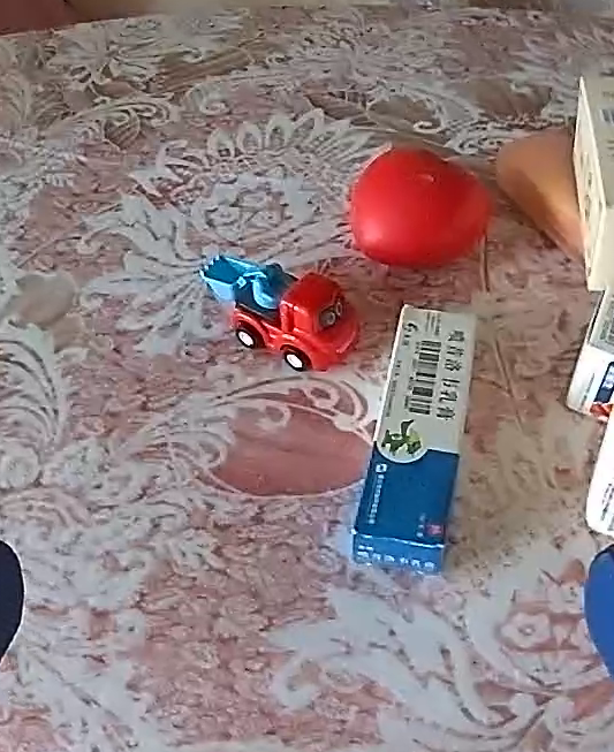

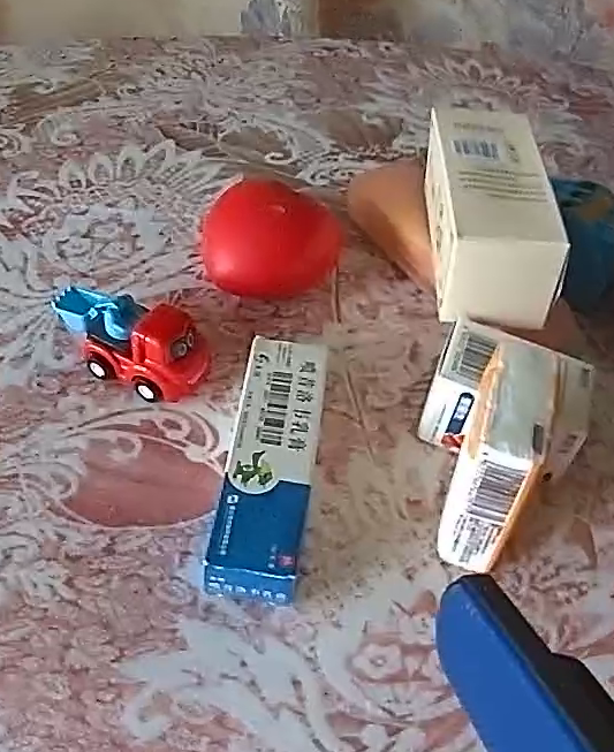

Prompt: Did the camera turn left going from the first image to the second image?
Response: no

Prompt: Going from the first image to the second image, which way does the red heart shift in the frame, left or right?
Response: left

